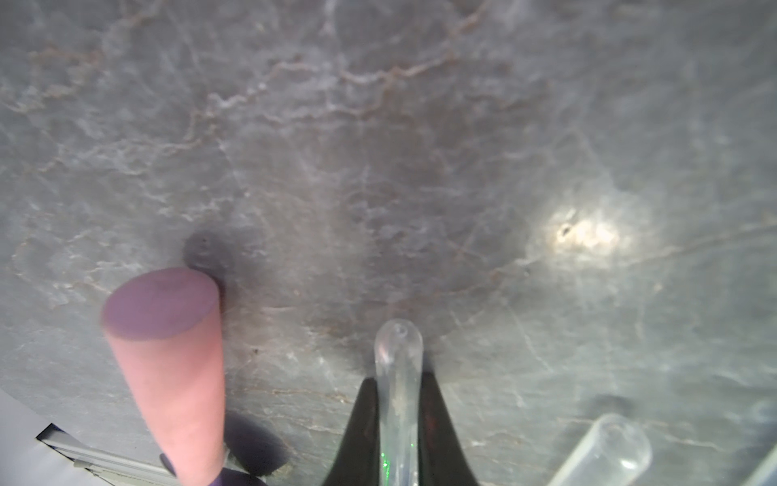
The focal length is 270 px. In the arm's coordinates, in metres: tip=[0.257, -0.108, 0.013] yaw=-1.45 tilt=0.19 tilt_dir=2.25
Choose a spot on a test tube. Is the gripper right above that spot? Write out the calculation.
Test tube: pixel (398, 339)
Spot straight below the gripper: (393, 386)
Offset right in the picture ~ 0.002 m
Offset up in the picture ~ 0.024 m
Picture right, in the arm's axes = (cos(yaw), sin(yaw)) = (cos(-1.45), sin(-1.45)) = (0.121, -0.993)
Picture up, in the arm's axes = (-sin(yaw), cos(yaw)) = (0.993, 0.121)
Move = offset right * picture right + offset up * picture up = 0.002 * (0.121, -0.993) + 0.024 * (0.993, 0.121) = (0.024, 0.001) m
New position = tip + move = (0.257, -0.108) + (0.024, 0.001) = (0.281, -0.107) m
Distance to move = sqrt(0.024**2 + 0.001**2) = 0.024 m
Lined up (within 0.02 m)? 0.024 >= 0.02, so no
